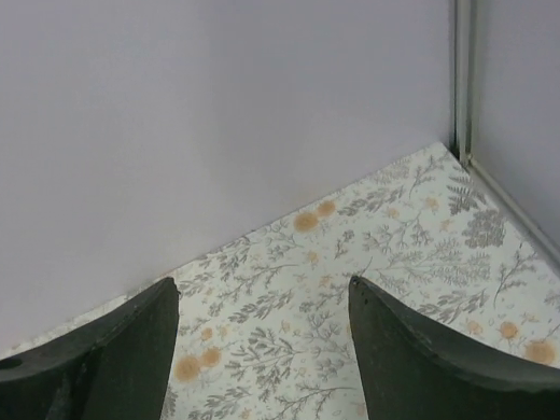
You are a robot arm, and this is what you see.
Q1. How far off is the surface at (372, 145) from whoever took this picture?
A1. About 25.9 in.

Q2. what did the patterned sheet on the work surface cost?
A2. Can't tell its price from a photo.

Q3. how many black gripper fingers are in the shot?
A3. two

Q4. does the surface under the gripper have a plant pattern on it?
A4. Yes, it's printed with leaves and sprigs.

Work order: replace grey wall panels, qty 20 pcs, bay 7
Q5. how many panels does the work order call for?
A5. 20 pcs

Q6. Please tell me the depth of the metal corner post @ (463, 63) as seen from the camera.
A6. About 22.4 in.

